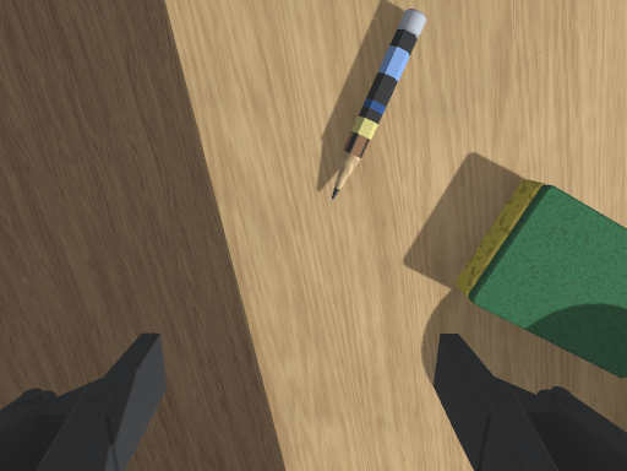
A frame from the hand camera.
Q1. depth from camera for the pencil located at <380, 93>
A1. 186 mm

Q2. How far into the scene is the sponge located at <555, 274>, counting from the camera?
A2. 200 mm

Q3. In terms of depth, which comes first from the camera: the surface at <364, 139> or the surface at <198, 301>?
A3. the surface at <364, 139>

